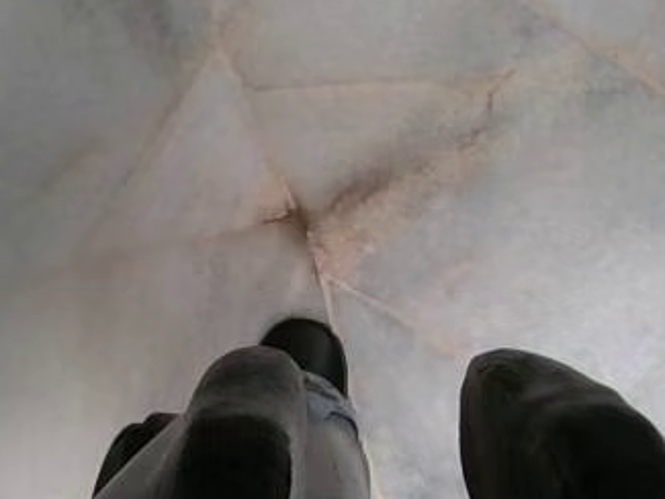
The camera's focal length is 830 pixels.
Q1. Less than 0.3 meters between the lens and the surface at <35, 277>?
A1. No

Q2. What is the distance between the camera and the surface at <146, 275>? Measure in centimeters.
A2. Somewhere near 62.0 centimeters.

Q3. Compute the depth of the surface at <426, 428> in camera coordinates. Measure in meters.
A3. Its depth is about 0.617 meters.

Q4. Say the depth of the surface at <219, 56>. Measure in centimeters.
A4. Roughly 62.7 centimeters from the viewpoint.

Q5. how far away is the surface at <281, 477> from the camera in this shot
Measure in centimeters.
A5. It's roughly 7.1 centimeters from the lens.

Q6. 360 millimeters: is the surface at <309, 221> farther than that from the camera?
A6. Yes

